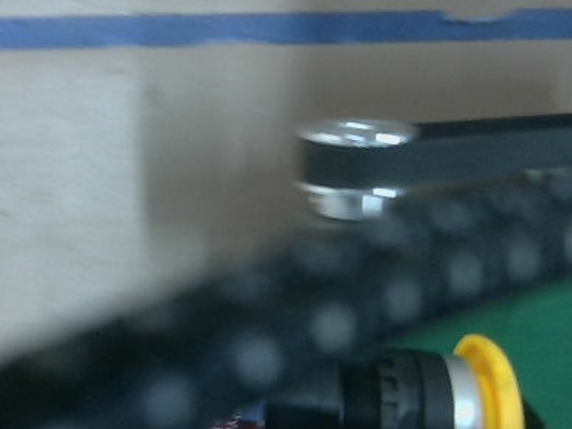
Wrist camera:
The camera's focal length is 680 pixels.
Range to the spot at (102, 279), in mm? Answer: 232
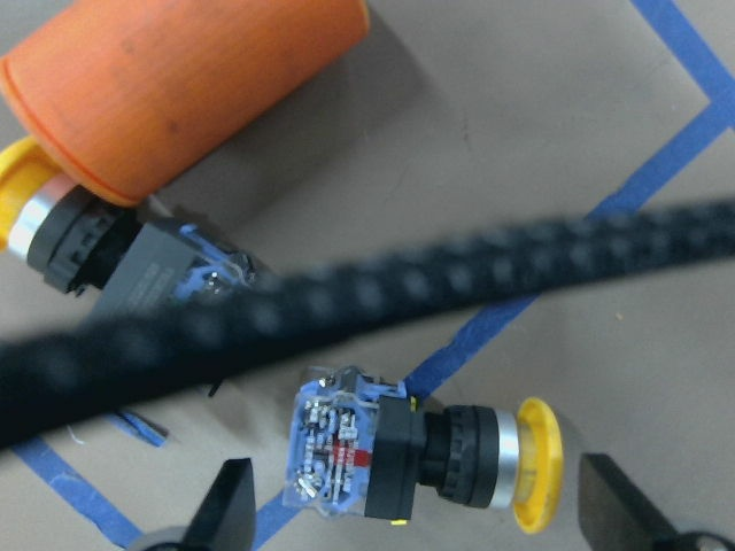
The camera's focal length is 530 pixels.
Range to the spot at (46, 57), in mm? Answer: 118
